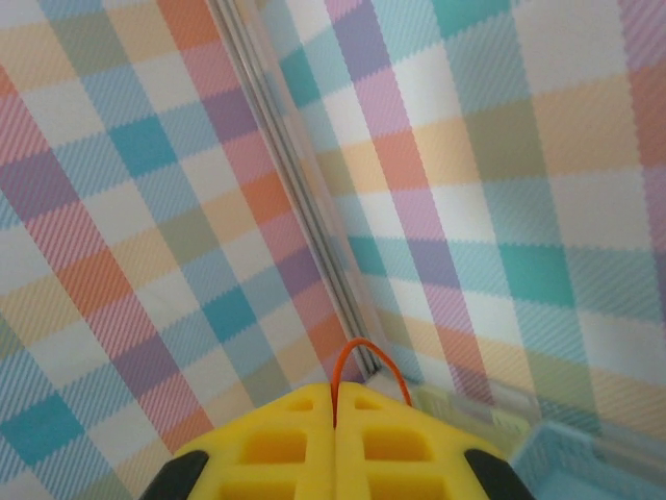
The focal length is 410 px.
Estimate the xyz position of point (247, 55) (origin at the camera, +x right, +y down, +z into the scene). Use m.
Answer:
(-0.156, -0.376, 0.782)

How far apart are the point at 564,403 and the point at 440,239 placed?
296 millimetres

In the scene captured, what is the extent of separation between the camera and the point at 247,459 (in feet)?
0.225

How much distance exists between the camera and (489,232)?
54.9 centimetres

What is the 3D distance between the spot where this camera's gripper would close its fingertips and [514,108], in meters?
0.448

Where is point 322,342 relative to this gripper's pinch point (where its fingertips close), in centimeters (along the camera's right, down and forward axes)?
(-1.5, 17.3, 84.8)

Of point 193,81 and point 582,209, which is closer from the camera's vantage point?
point 582,209

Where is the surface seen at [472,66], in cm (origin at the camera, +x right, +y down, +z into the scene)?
(16.4, -20.9, 45.9)

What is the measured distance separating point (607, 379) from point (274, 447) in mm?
584

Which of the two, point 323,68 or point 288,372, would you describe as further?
point 288,372

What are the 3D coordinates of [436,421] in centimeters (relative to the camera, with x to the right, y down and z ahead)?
(1.9, 3.0, 7.2)

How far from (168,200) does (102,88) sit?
0.208 meters

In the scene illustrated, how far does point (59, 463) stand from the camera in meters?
0.668

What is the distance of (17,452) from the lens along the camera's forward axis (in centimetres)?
63.7

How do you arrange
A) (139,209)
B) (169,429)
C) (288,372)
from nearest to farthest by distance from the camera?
1. (139,209)
2. (169,429)
3. (288,372)

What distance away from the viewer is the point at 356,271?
0.881 metres

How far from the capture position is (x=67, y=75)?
64.5cm

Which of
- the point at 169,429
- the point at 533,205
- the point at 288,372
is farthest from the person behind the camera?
the point at 288,372

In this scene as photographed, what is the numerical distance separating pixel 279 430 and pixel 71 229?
721 millimetres

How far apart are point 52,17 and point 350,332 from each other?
31.88 inches

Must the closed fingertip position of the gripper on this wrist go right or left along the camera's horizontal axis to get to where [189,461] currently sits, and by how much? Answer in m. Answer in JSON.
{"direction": "left", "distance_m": 0.022}

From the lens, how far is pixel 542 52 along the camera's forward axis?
39.6 cm

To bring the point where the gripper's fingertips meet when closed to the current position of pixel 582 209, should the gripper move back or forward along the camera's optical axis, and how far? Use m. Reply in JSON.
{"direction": "forward", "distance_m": 0.344}

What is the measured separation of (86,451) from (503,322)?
2.347 ft

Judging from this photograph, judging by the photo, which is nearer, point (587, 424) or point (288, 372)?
point (587, 424)

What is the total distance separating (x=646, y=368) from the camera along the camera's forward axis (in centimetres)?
46.4

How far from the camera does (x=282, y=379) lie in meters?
0.888
